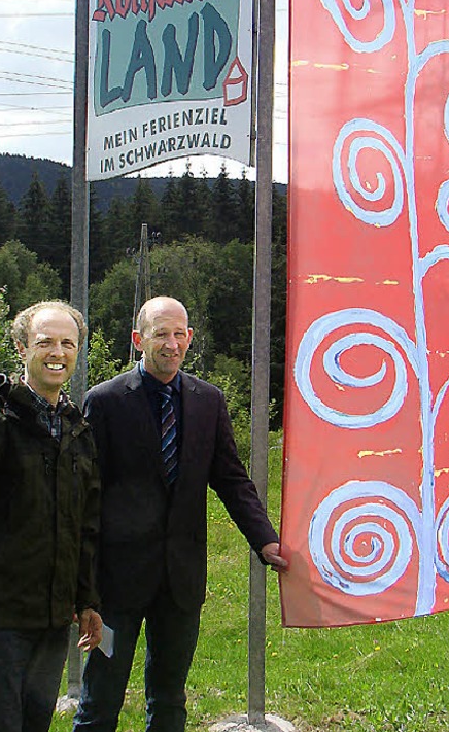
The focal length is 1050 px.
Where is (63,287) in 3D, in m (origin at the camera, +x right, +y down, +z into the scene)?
(-10.60, -5.16, 69.56)

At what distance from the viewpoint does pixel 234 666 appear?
6.49m

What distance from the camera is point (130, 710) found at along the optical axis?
17.5ft

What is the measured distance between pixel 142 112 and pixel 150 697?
8.34 feet

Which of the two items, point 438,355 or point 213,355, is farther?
point 213,355

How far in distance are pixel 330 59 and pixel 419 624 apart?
465 cm

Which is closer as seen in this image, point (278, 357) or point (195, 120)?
point (195, 120)

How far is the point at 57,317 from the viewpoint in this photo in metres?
3.36

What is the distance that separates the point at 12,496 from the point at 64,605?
0.38 metres

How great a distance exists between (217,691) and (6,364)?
54.8ft

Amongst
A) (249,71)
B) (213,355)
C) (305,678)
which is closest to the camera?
(249,71)

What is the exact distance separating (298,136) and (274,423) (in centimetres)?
4574

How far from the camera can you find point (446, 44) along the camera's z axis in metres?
4.11

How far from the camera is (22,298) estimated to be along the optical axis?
61313 millimetres

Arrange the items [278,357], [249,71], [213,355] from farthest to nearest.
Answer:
1. [213,355]
2. [278,357]
3. [249,71]

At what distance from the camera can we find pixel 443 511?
4.16 meters

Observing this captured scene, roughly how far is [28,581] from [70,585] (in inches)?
6.4

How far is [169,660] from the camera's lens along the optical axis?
3844 millimetres

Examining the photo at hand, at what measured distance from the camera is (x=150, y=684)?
391 centimetres

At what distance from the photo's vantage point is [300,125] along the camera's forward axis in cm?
395

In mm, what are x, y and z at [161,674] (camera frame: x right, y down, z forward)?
(-225, 1103, 3863)

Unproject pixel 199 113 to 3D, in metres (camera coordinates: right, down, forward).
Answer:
(-0.11, -1.12, 4.61)

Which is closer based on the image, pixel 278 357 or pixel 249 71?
pixel 249 71
